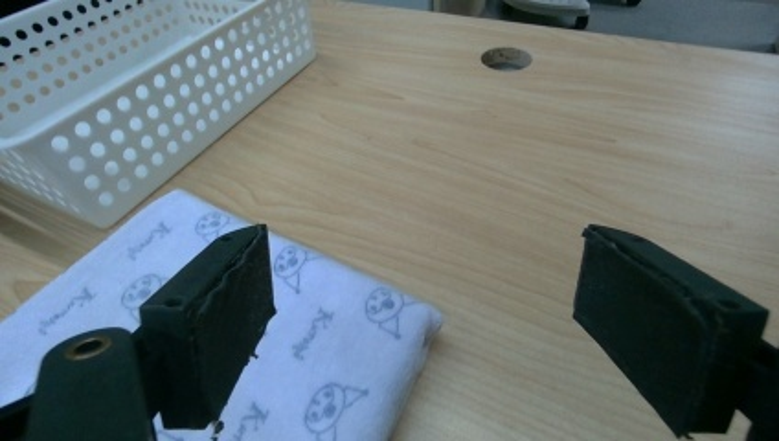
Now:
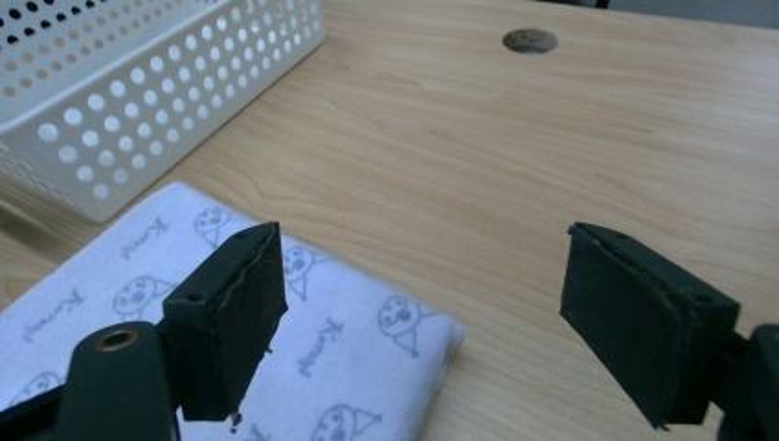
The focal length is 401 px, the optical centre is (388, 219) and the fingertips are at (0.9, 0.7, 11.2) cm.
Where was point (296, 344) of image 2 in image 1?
[291, 331]
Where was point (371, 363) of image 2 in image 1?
[359, 346]
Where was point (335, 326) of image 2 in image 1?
[326, 315]
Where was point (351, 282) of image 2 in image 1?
[341, 276]
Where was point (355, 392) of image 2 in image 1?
[344, 372]
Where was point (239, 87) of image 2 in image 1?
[235, 102]
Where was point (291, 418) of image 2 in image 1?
[287, 396]
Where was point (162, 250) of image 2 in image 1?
[166, 251]
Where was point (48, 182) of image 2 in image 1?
[58, 191]
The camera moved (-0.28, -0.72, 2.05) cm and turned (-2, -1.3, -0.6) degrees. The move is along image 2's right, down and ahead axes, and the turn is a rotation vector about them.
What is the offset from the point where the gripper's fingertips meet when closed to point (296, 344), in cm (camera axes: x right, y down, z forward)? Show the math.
Match in image 1: (291, 331)
Lens distortion: small
Corrected for the turn = (291, 331) rotated by (2, 1.3, 0.6) degrees = (300, 315)
Parallax in y = 315 − 344 = -29 px
Pixels from centre = 315 − 219 = 96 px
Depth = (focal length × move down − pixels from centre × move ahead) / parallax = (401 × (-0.72) − 96 × 2.05) / (-29) = (-288.72 − 196.8) / (-29) = -485.52 / (-29) = 16.7 cm
Right of the camera = (x − centre x) × depth / focal length = (296 − 388) × 16.7 / 401 = -3.8 cm
Down from the camera = (y − centre y) × depth / focal length = (344 − 219) × 16.7 / 401 = 5.2 cm
From the fingertips = (right, down, depth) − fingertips = (-3.8, 5.2, 16.7) − (0.9, 0.7, 11.2) = (-4.7, 4.5, 5.5) cm
Between the fingers? no
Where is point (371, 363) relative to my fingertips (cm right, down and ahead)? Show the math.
Match in image 1: (359, 346)
Lens distortion: small
Corrected for the turn = (359, 346) rotated by (2, 1.3, 0.6) degrees = (367, 330)
Parallax in y = 330 − 363 = -33 px
Pixels from centre = 330 − 219 = 111 px
Depth = (focal length × move down − pixels from centre × move ahead) / parallax = (401 × (-0.72) − 111 × 2.05) / (-33) = (-288.72 − 227.55) / (-33) = -516.27 / (-33) = 15.6 cm
Right of the camera = (x − centre x) × depth / focal length = (371 − 388) × 15.6 / 401 = -0.7 cm
Down from the camera = (y − centre y) × depth / focal length = (363 − 219) × 15.6 / 401 = 5.6 cm
From the fingertips = (right, down, depth) − fingertips = (-0.7, 5.6, 15.6) − (0.9, 0.7, 11.2) = (-1.6, 4.9, 4.4) cm
Between the fingers? no
